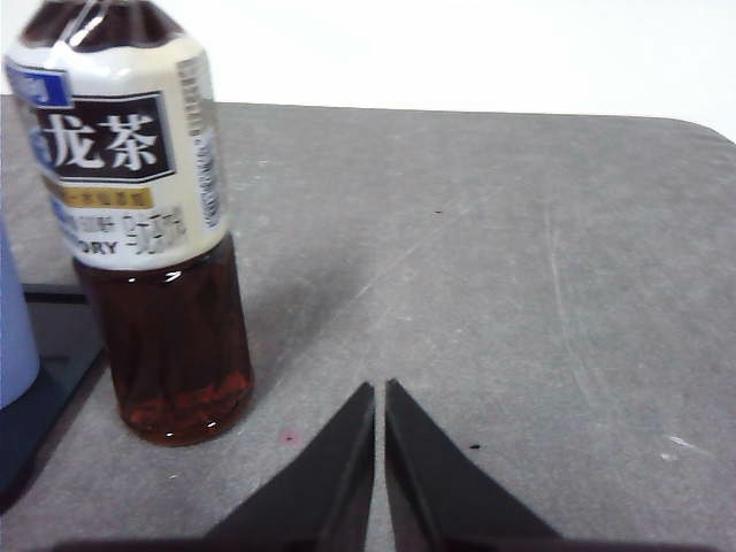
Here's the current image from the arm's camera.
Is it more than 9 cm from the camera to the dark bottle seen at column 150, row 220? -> yes
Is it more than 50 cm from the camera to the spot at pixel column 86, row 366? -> no
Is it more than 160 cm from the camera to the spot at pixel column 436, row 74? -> no
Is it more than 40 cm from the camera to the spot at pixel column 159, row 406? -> no
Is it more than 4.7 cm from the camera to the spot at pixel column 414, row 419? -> yes
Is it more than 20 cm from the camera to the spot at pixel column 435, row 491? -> no
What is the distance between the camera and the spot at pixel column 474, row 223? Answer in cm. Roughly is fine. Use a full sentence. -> The photo places the spot at pixel column 474, row 223 at a depth of 43 cm.
